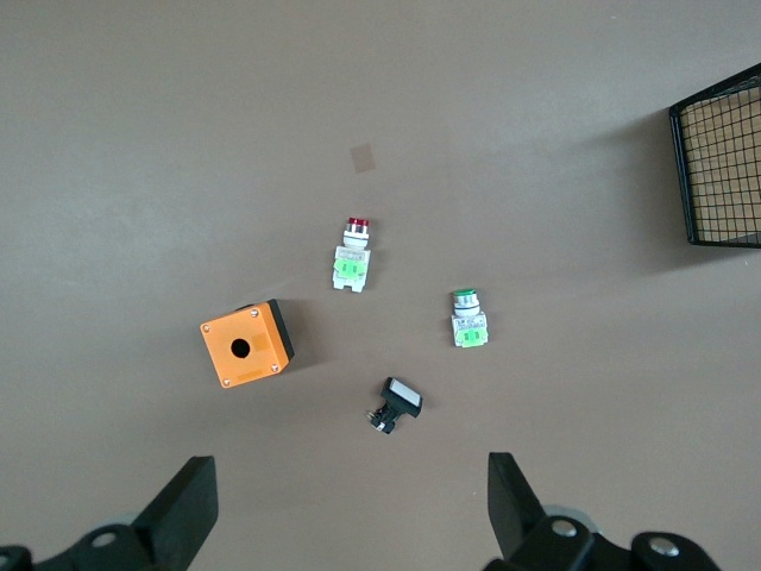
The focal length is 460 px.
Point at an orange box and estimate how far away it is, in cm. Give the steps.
Pixel: (250, 345)
Edge pixels: (211, 357), (285, 331)
Apparent span = sqrt((285 - 211)**2 + (357 - 331)**2) = 78 px
Real span ~ 8.5 cm
Depth = focal length * real span / apparent span = 460 * 8.5 / 78 = 50.1 cm
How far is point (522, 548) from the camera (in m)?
0.098
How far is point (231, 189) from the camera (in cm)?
53.9
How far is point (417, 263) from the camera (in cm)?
54.1
